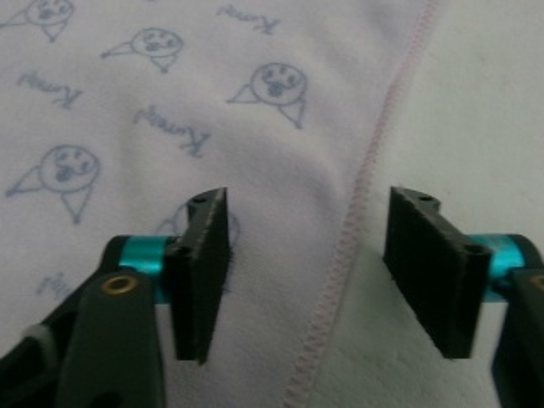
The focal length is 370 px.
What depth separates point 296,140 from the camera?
12.5 cm

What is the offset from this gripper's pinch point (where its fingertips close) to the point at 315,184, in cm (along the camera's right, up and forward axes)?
(0.6, 1.5, 0.5)

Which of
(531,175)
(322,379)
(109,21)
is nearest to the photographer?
(322,379)

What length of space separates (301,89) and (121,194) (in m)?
0.072

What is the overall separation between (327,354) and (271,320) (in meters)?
0.017

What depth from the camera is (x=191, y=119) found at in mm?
129

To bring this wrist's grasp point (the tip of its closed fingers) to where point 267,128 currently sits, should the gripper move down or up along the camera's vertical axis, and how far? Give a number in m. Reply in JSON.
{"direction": "up", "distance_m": 0.035}

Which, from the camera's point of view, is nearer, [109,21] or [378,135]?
[378,135]

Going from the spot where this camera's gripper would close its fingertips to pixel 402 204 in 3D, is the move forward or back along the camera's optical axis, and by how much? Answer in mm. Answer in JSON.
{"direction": "back", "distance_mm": 27}

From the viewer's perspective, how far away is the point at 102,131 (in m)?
0.128

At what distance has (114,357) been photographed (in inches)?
1.96

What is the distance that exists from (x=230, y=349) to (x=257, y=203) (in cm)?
4.3

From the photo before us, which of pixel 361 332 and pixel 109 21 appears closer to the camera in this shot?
pixel 361 332

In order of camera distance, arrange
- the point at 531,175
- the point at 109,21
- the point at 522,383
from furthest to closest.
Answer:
1. the point at 109,21
2. the point at 531,175
3. the point at 522,383

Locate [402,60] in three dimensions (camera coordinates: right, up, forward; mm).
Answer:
(49, 54, 139)

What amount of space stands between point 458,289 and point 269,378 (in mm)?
53

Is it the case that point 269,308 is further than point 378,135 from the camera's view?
No

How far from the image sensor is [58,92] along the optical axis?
0.136m

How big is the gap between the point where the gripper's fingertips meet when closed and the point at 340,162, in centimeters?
2.8

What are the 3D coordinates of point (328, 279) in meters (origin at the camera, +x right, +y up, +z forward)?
(0.016, -0.022, 0.105)

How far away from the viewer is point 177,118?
0.130 meters

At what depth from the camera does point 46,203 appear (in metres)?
0.117

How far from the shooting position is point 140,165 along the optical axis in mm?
122

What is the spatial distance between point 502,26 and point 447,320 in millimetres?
133

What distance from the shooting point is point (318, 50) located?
0.465ft

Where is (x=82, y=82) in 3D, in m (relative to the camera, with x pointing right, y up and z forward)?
(-0.071, 0.046, 0.137)
